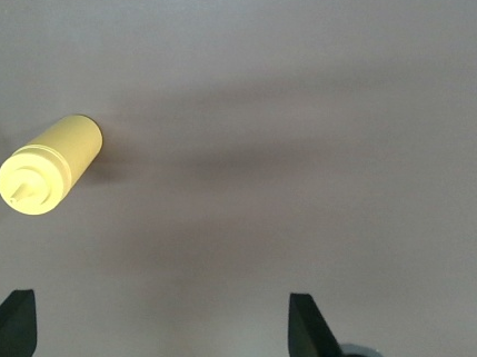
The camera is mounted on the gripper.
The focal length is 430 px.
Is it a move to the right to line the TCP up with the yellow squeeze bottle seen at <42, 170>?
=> no
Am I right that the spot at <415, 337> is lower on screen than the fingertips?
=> yes
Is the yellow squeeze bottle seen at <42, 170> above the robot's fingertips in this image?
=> yes
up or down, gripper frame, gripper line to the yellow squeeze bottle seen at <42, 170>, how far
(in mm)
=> 10 millimetres up
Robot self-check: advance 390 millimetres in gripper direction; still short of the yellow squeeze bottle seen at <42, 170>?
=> no
